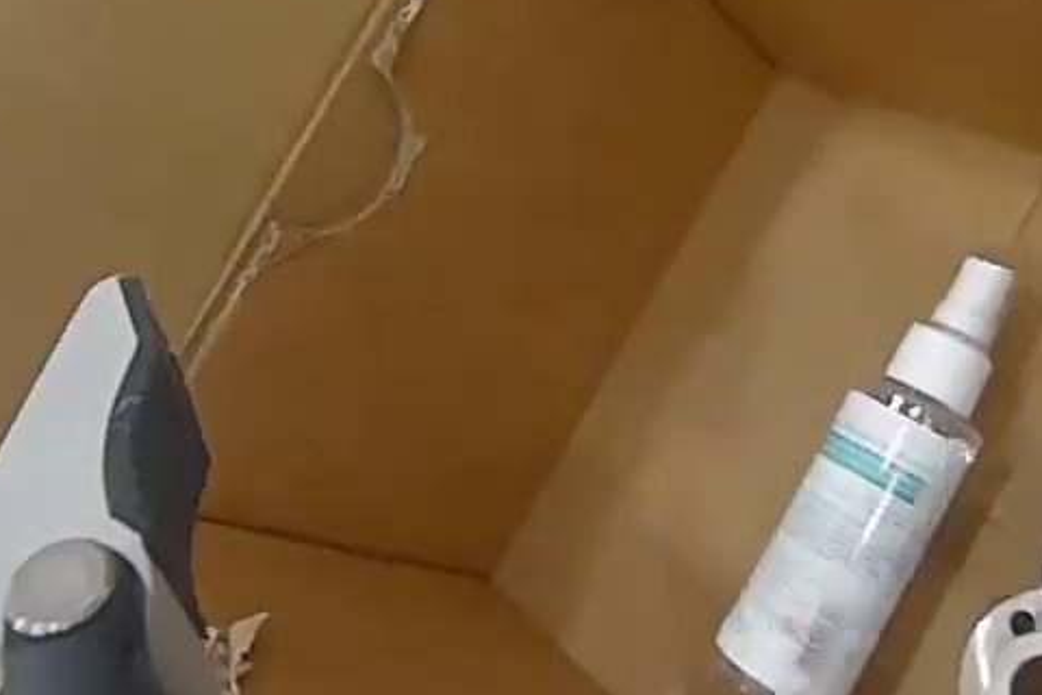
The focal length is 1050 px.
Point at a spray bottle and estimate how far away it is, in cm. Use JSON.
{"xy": [858, 526], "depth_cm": 28.1}
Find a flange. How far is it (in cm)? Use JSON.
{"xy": [1006, 665], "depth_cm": 26.5}
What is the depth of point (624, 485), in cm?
36.4
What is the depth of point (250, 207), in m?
0.277
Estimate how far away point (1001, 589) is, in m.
0.286
